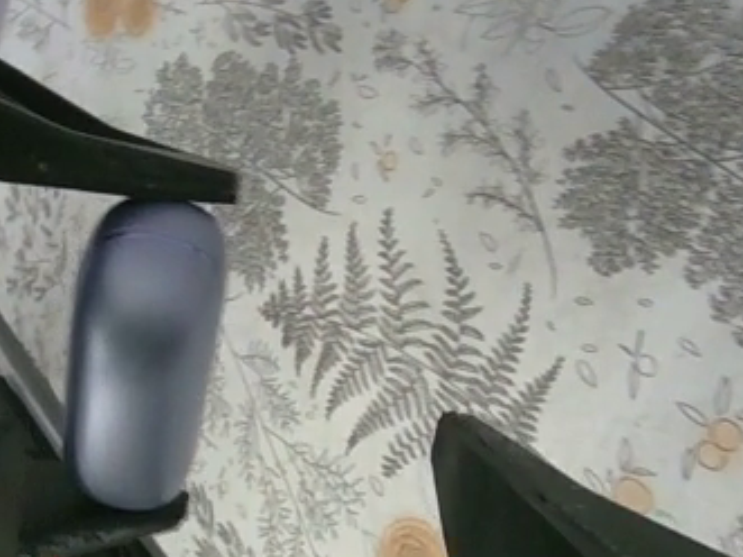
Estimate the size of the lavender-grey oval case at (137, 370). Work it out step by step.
True size ≈ 5.7 cm
Edge pixels: (117, 505), (164, 203)
Size in pixels = √((164 - 117)² + (505 - 203)²) = 306 px
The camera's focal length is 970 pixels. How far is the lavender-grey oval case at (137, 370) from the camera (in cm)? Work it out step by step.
Distance from the camera = focal length · true size / size in pixels = 970 · 5.7 / 306 = 18.1 cm
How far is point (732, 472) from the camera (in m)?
0.28
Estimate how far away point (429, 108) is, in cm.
37.0
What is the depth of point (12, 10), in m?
0.66
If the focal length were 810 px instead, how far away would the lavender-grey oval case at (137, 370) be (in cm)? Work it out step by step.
Distance from the camera = focal length · true size / size in pixels = 810 · 5.7 / 306 = 15.1 cm
